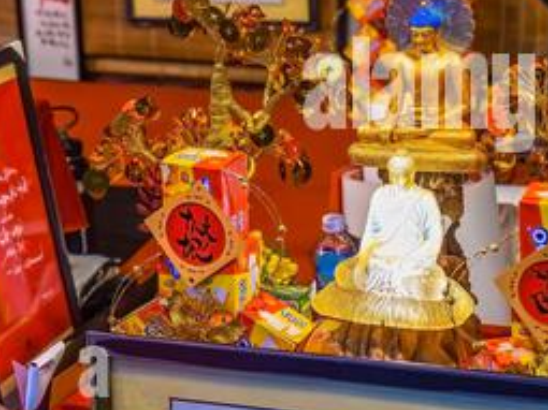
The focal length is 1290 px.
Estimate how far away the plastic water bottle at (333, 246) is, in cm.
256.6
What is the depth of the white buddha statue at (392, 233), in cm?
197.9
